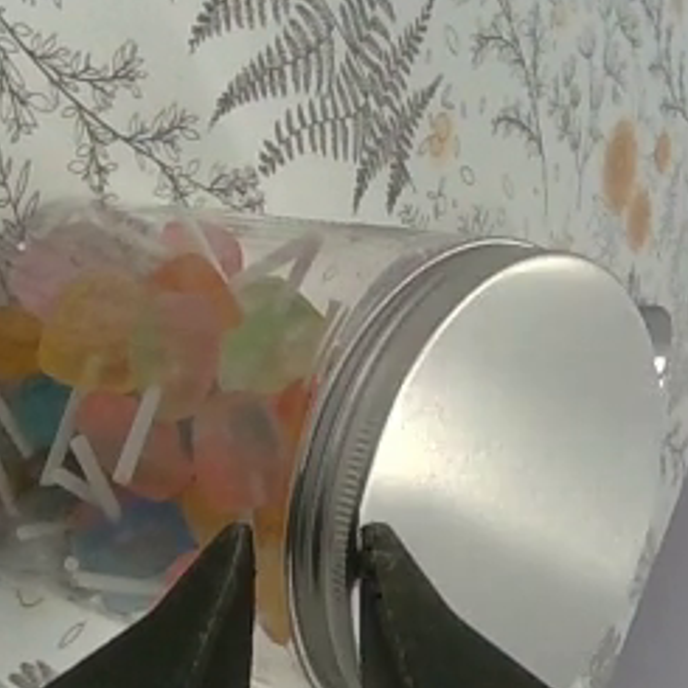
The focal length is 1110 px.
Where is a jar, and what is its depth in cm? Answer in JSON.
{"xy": [183, 374], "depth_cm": 17.8}
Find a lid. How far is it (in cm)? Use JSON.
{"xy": [490, 402], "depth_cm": 16.5}
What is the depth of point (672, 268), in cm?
56.3
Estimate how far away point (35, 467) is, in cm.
20.2
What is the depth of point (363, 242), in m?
0.18
